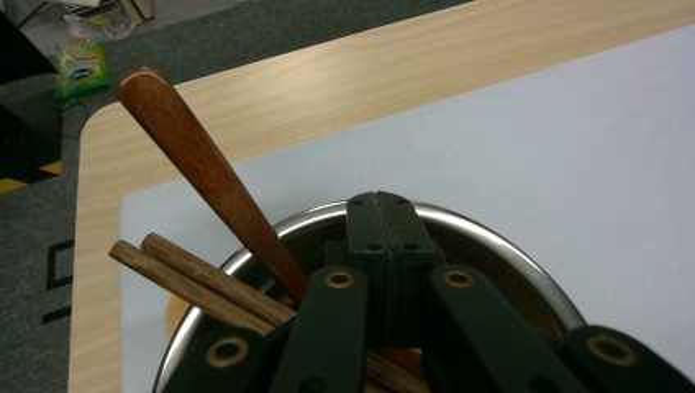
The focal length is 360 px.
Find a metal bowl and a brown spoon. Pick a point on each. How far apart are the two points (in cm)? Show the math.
Metal bowl: pixel (471, 244), depth ≈ 12.3 cm
Brown spoon: pixel (151, 99), depth ≈ 11.4 cm
Difference across the image ≈ 11.7 cm
Depth difference = 12.3 − 11.4 = 0.9 cm
Distance = √(difference across the image² + depth difference²) = √(11.7² + 0.9²) = 11.7 cm
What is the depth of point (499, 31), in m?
0.260
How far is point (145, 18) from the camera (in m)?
1.302
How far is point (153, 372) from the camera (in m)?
0.156
